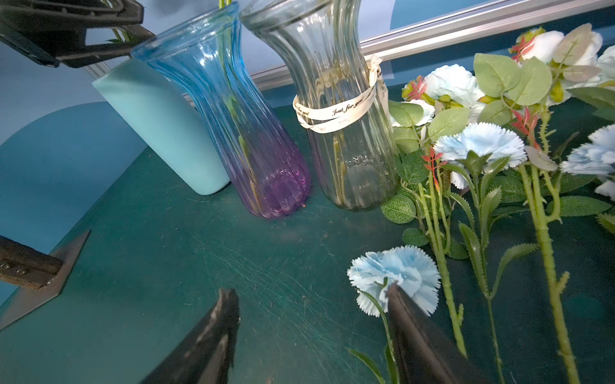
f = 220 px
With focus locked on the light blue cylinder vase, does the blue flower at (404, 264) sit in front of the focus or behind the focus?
In front of the focus.

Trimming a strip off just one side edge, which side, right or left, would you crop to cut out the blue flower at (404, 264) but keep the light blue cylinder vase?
Right.

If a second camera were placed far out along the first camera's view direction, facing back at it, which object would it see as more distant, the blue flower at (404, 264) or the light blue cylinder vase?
The blue flower.

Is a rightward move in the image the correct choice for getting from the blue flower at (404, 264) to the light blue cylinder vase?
No.

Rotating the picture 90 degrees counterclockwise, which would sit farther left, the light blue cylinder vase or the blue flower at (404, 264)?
The light blue cylinder vase.

